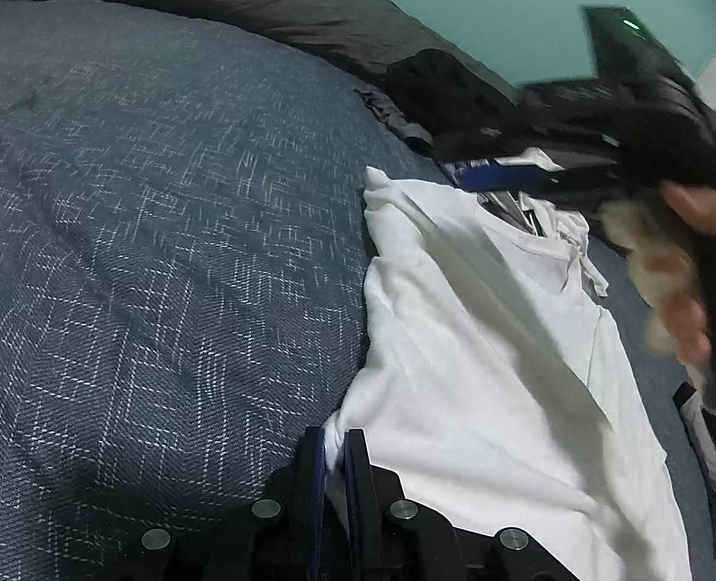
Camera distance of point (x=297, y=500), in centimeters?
approximately 7.8 centimeters
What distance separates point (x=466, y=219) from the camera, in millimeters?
approximately 325 millimeters
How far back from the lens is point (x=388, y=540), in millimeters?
approximately 68 millimeters
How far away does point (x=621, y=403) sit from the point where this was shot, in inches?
approximately 12.5 inches
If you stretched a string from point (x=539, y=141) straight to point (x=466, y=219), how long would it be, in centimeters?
approximately 16.8 centimeters
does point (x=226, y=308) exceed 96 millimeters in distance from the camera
yes
